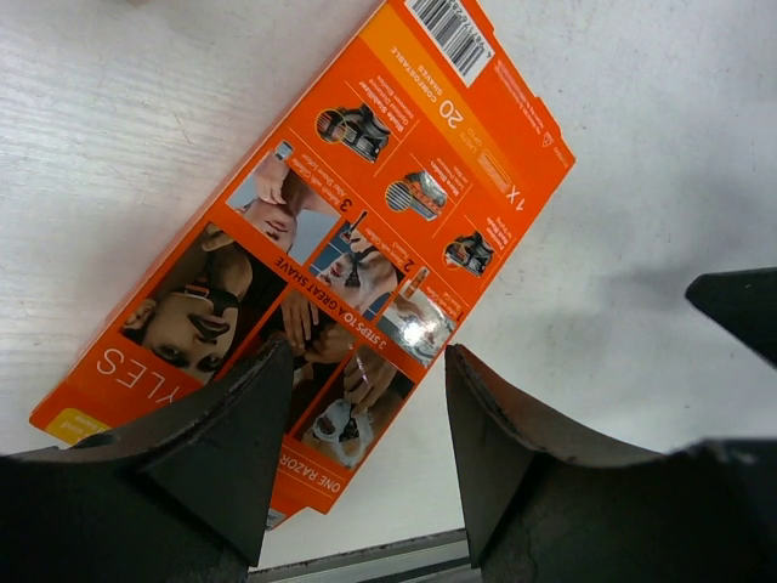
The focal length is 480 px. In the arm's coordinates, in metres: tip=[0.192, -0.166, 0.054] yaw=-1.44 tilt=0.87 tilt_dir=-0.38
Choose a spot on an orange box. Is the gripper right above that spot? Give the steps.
Orange box: at (329, 243)
Where the gripper would land: (350, 341)
Gap right in the picture ≈ -0.008 m
Gap up in the picture ≈ 0.033 m
Picture right, in the arm's axes = (cos(yaw), sin(yaw)) = (cos(-1.44), sin(-1.44)) = (0.130, -0.991)
Picture up, in the arm's axes = (-sin(yaw), cos(yaw)) = (0.991, 0.130)
Move = gap right · picture right + gap up · picture up = -0.008 · (0.130, -0.991) + 0.033 · (0.991, 0.130) = (0.032, 0.012) m
New position = tip + move = (0.192, -0.166) + (0.032, 0.012) = (0.224, -0.154) m
Distance to move = √(0.032² + 0.012²) = 0.034 m
Lined up (within 0.02 m)? 0.034 ≥ 0.02, so no
